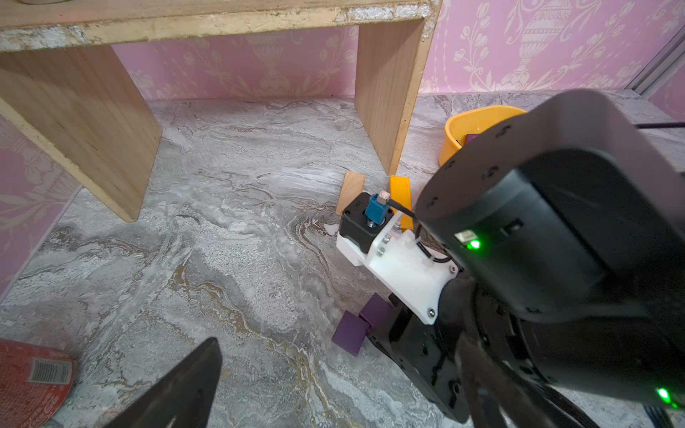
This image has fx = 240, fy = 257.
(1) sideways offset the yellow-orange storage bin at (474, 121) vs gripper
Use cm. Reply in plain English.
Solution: The off-center distance of the yellow-orange storage bin at (474, 121) from the gripper centerline is 22.3 centimetres to the right.
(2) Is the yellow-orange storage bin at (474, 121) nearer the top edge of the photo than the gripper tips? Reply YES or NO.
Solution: YES.
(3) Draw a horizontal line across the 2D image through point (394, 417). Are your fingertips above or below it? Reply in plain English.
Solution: In the 2D image, the fingertips are above point (394, 417).
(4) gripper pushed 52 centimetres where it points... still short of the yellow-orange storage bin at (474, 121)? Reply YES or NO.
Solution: NO
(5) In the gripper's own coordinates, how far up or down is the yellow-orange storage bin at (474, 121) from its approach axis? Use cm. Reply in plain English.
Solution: The up/down move of the end effector in its own frame that lines it up with the yellow-orange storage bin at (474, 121) is 3.1 centimetres up.
